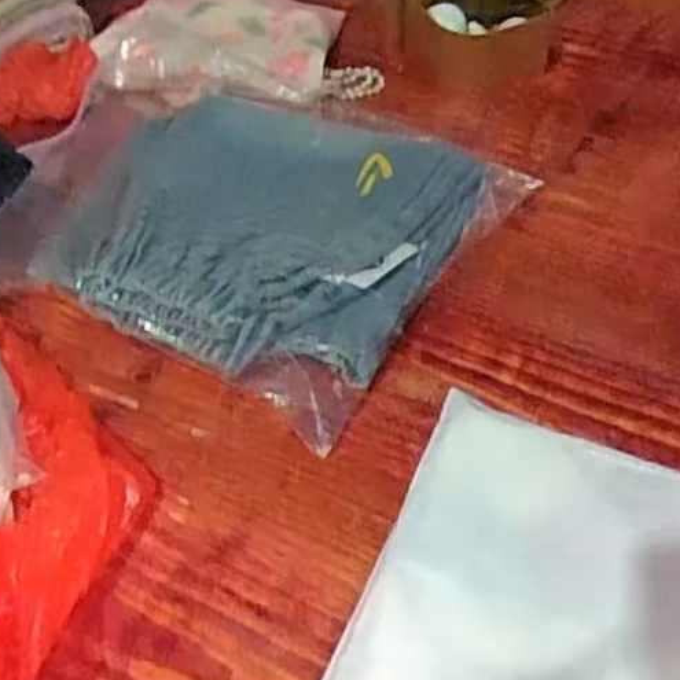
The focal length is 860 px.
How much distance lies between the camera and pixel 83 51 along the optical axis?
2.521 feet

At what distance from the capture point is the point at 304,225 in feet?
1.928

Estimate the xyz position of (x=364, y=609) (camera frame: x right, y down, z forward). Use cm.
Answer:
(1.3, 13.8, 44.6)

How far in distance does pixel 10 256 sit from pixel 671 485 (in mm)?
462

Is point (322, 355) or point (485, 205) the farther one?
point (485, 205)

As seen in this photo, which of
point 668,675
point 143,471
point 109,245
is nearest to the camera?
point 668,675

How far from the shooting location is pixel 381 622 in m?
0.436

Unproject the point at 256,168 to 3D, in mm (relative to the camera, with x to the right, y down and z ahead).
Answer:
(-63, -130, 653)

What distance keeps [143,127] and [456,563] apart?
0.454m

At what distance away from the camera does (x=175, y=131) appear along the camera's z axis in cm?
70.6

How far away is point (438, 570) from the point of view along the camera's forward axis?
1.473ft

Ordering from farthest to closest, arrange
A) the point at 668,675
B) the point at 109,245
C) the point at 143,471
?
the point at 109,245, the point at 143,471, the point at 668,675

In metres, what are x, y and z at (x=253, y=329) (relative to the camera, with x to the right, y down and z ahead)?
(-0.053, -0.007, 0.536)

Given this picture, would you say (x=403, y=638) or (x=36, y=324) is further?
(x=36, y=324)

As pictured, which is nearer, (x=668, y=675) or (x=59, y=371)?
(x=668, y=675)

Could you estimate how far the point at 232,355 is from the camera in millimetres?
539

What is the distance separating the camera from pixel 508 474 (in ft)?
1.599

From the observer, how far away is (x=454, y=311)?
586 mm

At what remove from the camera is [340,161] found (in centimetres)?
66.6

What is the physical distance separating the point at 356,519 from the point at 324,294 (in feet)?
0.472

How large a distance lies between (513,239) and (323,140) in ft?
0.575

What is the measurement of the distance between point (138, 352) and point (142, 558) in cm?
14.7

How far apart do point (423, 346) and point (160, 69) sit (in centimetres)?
36.5
